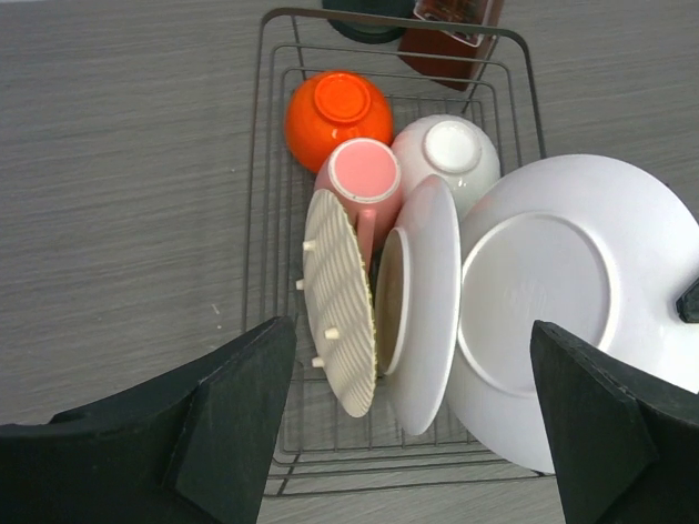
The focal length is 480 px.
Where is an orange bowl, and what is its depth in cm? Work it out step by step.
Pixel: (338, 108)
Endpoints: (286, 136), (383, 97)
Size in pixels = sqrt((383 - 286)^2 + (136 - 97)^2) = 105 px
Physical size ≈ 10.2 cm
Depth = focal length * physical size / size in pixels = 480 * 10.2 / 105 = 46.6 cm
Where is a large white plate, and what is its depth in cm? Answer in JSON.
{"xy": [417, 280], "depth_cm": 29.4}
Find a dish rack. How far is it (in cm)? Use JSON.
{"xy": [342, 454], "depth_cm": 44.0}
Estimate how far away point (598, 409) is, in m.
0.094
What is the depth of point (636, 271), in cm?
25.0
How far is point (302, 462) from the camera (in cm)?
43.0
